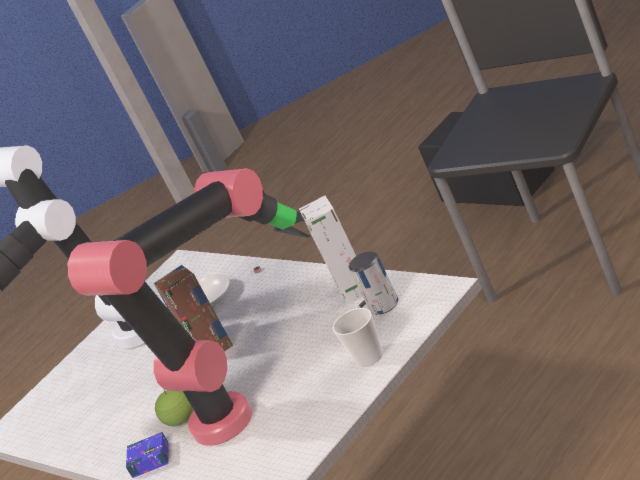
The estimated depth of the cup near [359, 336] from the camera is 299 centimeters.
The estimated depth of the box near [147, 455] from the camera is 304 centimeters.
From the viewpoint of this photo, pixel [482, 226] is 467 centimeters away.
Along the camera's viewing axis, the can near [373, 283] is 314 centimeters out.
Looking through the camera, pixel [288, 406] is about 304 centimeters away.
